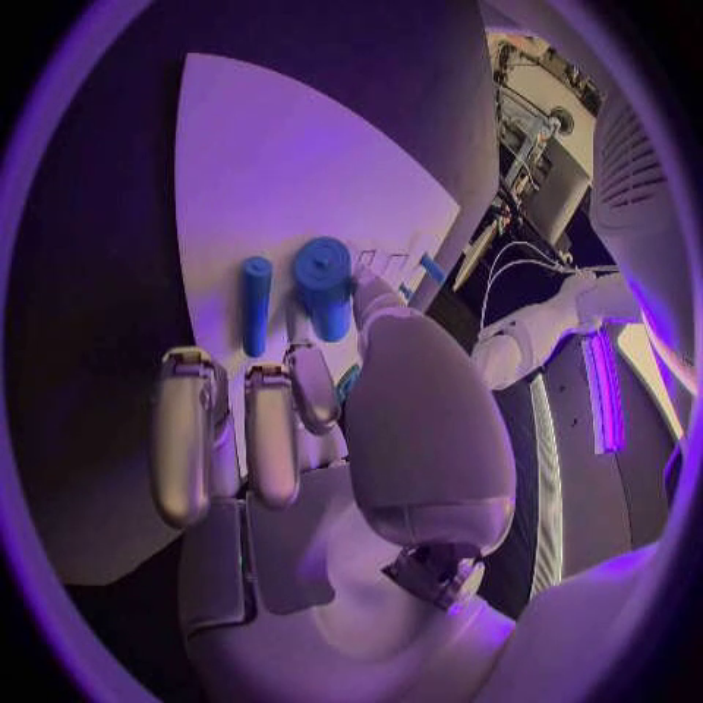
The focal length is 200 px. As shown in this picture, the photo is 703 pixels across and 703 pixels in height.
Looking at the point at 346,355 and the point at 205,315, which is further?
the point at 346,355

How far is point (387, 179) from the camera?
0.12 metres

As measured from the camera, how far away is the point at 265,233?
8.8 cm

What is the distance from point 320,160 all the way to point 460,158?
8.87 inches

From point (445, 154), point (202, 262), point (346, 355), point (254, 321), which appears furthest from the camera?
point (346, 355)

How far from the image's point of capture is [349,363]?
1.128ft

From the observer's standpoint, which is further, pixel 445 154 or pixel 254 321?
pixel 445 154

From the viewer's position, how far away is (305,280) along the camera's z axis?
0.11 meters

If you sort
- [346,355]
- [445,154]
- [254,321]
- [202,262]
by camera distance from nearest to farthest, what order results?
[202,262]
[254,321]
[445,154]
[346,355]

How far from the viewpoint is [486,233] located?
1.44m

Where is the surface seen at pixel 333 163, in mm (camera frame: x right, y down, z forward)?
(-7, -81, 89)

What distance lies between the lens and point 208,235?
0.216 feet

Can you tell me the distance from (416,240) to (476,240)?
1.90 metres

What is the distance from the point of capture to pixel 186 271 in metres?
0.07

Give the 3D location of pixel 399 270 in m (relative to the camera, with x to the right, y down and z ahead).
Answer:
(0.064, -0.078, 0.228)

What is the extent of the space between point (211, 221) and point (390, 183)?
0.13 meters

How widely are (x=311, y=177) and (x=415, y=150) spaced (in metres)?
0.10

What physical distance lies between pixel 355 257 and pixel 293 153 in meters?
0.08

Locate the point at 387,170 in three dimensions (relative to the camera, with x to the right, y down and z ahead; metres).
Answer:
(0.030, -0.105, 0.119)

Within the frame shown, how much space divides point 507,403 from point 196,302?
2.40 metres

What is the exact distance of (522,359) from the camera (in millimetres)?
303

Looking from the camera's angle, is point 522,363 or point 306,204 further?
point 522,363

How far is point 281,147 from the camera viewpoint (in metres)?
0.07
